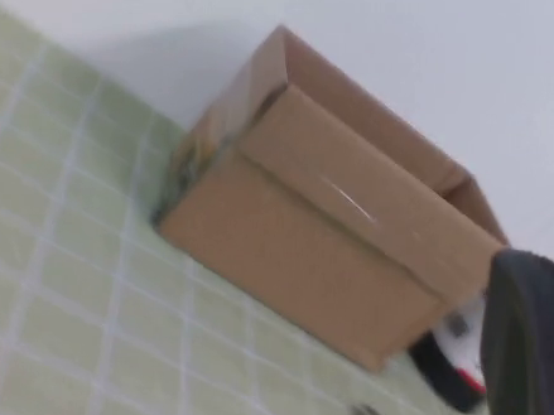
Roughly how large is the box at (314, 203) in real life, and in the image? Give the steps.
True size ≈ 21.4 cm
Opposite edges: (203, 115), (449, 309)
Size in the image = √((449 - 203)² + (309 - 115)²) = 313 px
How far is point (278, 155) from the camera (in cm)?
45.7
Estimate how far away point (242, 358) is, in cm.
46.2
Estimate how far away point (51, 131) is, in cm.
50.2
